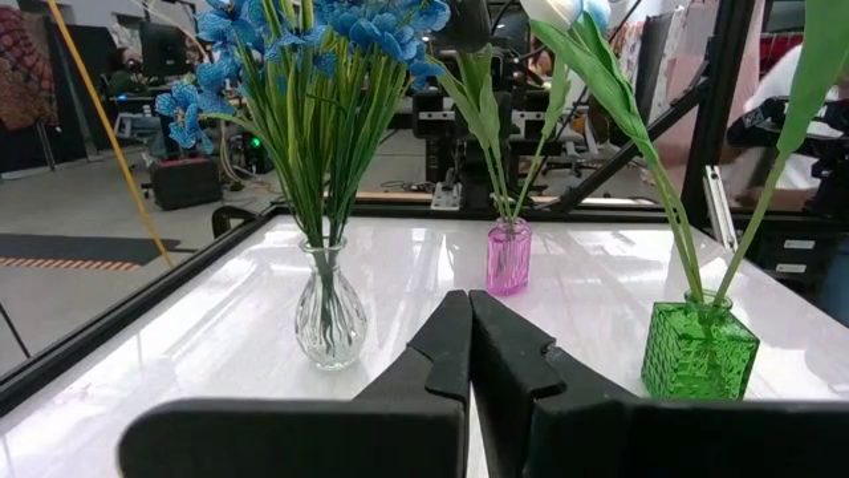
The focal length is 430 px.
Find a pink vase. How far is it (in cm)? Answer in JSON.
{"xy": [508, 252], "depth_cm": 48.8}
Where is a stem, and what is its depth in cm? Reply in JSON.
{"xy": [732, 267], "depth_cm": 27.9}
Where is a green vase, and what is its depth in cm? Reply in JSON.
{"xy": [703, 345], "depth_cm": 29.4}
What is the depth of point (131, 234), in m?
3.011
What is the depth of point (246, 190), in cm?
402.7
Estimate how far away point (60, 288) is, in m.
2.282
